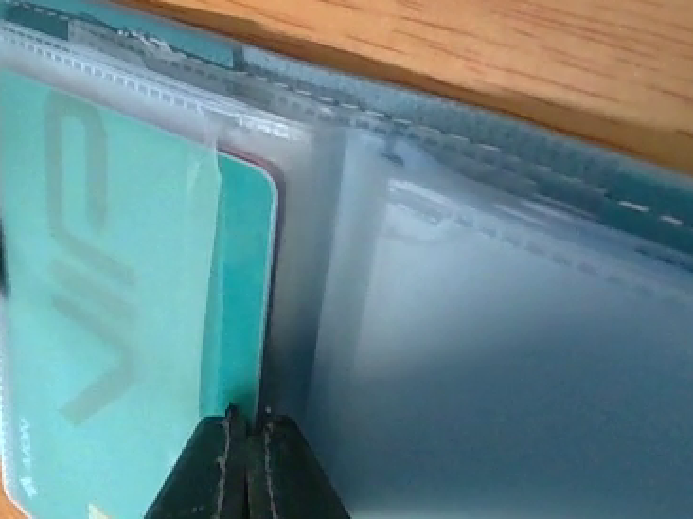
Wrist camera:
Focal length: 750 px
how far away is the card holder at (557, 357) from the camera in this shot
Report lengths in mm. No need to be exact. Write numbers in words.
sixty-four millimetres
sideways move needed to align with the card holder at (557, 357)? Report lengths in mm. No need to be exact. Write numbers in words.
right by twenty-seven millimetres
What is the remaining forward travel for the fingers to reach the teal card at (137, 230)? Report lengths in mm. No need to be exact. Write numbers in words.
fourteen millimetres
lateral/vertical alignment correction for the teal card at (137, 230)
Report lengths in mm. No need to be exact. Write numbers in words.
left by fourteen millimetres, up by twenty-five millimetres
